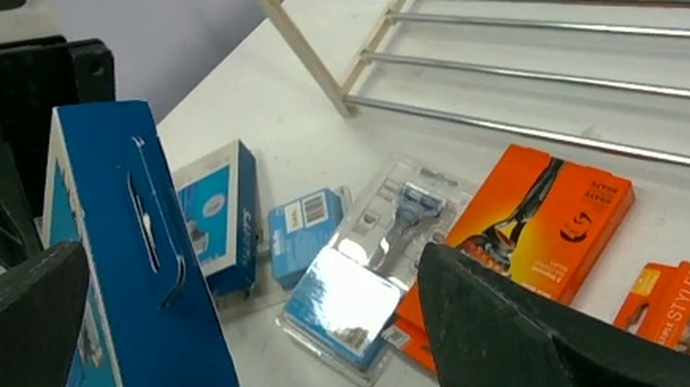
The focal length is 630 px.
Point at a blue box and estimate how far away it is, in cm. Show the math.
Location: (305, 224)
Opposite edges: (271, 263), (327, 189)
Apparent span = √((327 − 271)² + (263 − 189)²) = 93 px
Physical span ≈ 8.9 cm
Distance from the camera = focal length × physical span ÷ apparent span = 630 × 8.9 ÷ 93 = 60.3 cm
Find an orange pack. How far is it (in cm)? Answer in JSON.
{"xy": [544, 213], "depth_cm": 47.3}
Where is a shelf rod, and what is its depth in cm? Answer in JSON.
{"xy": [640, 153], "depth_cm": 46.8}
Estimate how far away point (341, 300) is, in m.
0.52
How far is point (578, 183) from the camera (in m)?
0.47
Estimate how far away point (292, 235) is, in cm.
60.2
